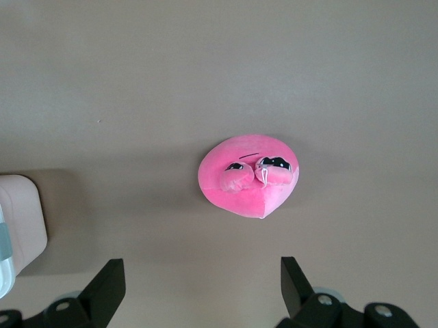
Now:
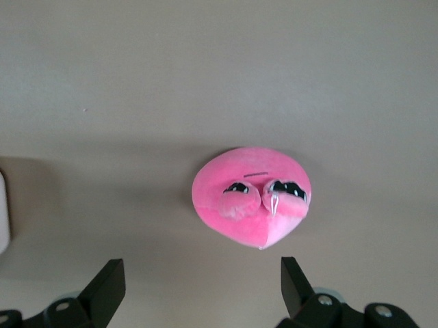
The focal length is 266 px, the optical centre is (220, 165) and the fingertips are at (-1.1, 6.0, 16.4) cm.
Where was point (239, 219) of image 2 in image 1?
[238, 190]
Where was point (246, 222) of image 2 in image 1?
[245, 194]
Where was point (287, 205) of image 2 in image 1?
[275, 174]
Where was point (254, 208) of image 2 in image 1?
[249, 180]
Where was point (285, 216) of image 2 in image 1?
[274, 184]
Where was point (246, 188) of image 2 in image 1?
[241, 166]
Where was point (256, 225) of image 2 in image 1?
[254, 196]
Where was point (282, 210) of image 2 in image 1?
[272, 179]
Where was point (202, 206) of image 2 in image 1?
[208, 187]
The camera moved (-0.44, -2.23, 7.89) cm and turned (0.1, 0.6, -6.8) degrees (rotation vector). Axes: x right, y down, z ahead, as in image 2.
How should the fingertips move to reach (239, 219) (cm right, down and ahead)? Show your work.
In image 1: (238, 190)
Lens distortion: small
Corrected for the turn = (238, 190) rotated by (-0.1, -0.6, 6.8) degrees = (232, 192)
Parallax in y = 192 - 219 = -27 px
Pixels from centre = 192 - 165 = 27 px
Depth = (focal length * move down - pixels from centre * move ahead) / parallax = (266 * (-2.23) - 27 * 7.89) / (-27) = (-593.18 - 213.03) / (-27) = -806.21 / (-27) = 29.9 cm
Right of the camera = (x - centre x) * depth / focal length = (239 - 220) * 29.9 / 266 = 2.1 cm
Down from the camera = (y - centre y) * depth / focal length = (219 - 165) * 29.9 / 266 = 6.1 cm
Offset = (right, down, depth) - fingertips = (2.1, 6.1, 29.9) - (-1.1, 6.0, 16.4) = (3.2, 0.1, 13.5) cm
Between the fingers? no
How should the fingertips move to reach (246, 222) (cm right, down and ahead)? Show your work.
In image 1: (245, 194)
Lens distortion: small
Corrected for the turn = (245, 194) rotated by (-0.1, -0.6, 6.8) degrees = (239, 197)
Parallax in y = 197 - 222 = -25 px
Pixels from centre = 197 - 165 = 32 px
Depth = (focal length * move down - pixels from centre * move ahead) / parallax = (266 * (-2.23) - 32 * 7.89) / (-25) = (-593.18 - 252.48) / (-25) = -845.66 / (-25) = 33.8 cm
Right of the camera = (x - centre x) * depth / focal length = (246 - 220) * 33.8 / 266 = 3.3 cm
Down from the camera = (y - centre y) * depth / focal length = (222 - 165) * 33.8 / 266 = 7.2 cm
Offset = (right, down, depth) - fingertips = (3.3, 7.2, 33.8) - (-1.1, 6.0, 16.4) = (4.4, 1.2, 17.4) cm
Between the fingers? no
